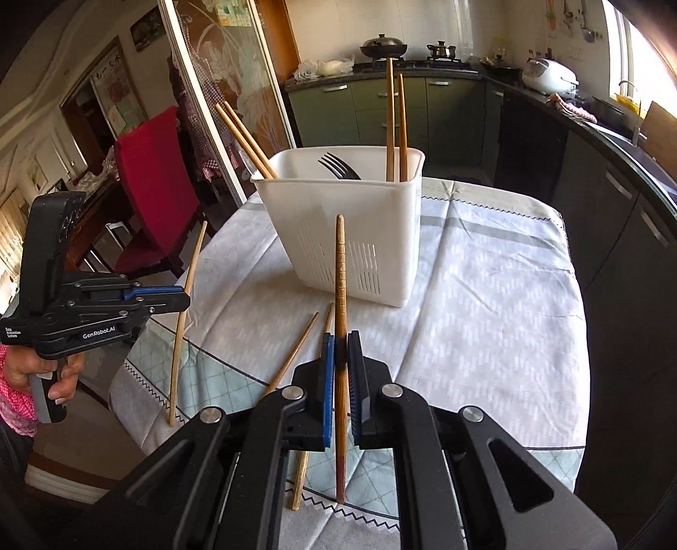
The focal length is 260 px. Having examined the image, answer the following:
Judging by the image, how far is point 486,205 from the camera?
0.34 meters

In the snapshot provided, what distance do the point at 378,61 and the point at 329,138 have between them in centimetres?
68.7

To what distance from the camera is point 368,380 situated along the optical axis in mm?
89

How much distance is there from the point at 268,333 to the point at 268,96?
1415mm

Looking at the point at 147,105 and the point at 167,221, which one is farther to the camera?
the point at 147,105

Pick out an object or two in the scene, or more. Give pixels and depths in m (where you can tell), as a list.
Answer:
- holder (367, 226): 0.197 m
- pale patterned cloth (486, 296): 0.245 m
- red chair (148, 177): 0.762 m
- black fork (338, 165)

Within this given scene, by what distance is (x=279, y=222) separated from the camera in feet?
0.76

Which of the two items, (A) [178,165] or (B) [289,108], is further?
(B) [289,108]

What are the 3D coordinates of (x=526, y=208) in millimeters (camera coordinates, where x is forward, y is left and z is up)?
(320, -299, 111)

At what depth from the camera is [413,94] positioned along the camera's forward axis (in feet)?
4.08

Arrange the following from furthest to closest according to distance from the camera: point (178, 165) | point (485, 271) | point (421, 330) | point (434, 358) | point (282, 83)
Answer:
point (282, 83), point (178, 165), point (485, 271), point (421, 330), point (434, 358)

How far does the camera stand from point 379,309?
0.866 feet

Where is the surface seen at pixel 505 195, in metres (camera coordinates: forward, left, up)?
(0.348, -0.279, 0.138)

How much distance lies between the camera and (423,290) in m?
0.27

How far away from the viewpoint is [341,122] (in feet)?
4.80

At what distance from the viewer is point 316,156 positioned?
22.4cm

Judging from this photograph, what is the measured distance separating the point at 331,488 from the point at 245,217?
1.369 feet

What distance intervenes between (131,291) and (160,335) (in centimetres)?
19.2
